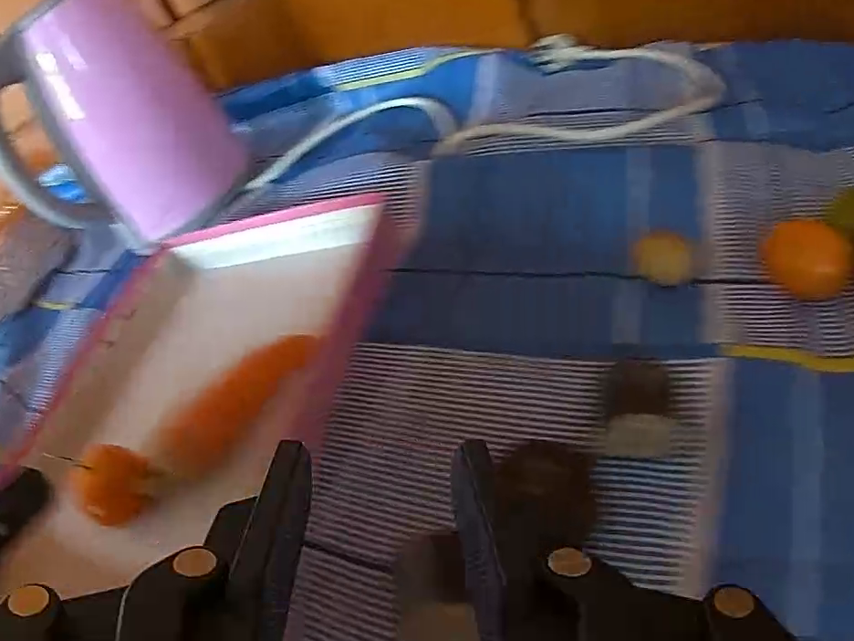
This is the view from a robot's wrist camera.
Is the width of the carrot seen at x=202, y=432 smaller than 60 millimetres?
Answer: Yes.
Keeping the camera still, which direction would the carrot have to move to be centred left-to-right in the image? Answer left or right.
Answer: right
